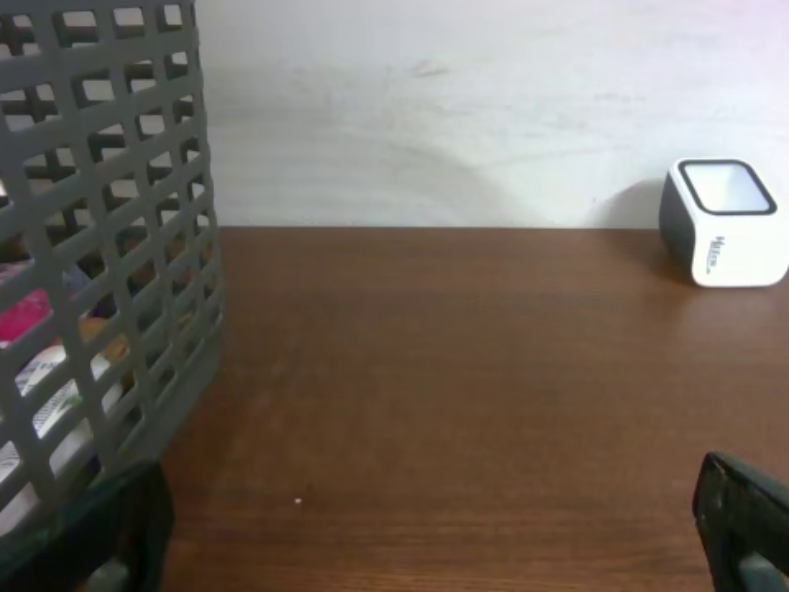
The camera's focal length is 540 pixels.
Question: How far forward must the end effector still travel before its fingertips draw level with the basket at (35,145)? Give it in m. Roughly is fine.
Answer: 0.11 m

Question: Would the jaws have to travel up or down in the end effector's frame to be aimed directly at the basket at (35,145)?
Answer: up

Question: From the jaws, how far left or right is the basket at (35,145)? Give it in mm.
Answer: 134 mm to the left

